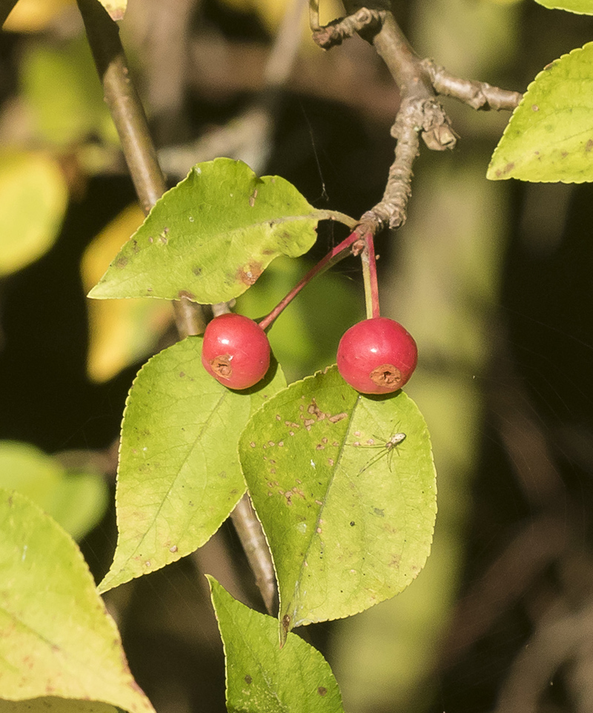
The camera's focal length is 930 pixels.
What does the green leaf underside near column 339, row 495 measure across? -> The green leaf underside near column 339, row 495 is approximately 2.2 centimeters in width.
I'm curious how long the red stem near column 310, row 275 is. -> In the real world, the longest dimension of the red stem near column 310, row 275 is about 1.7 centimeters.
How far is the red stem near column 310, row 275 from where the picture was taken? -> The depth of the red stem near column 310, row 275 is 11.9 centimeters.
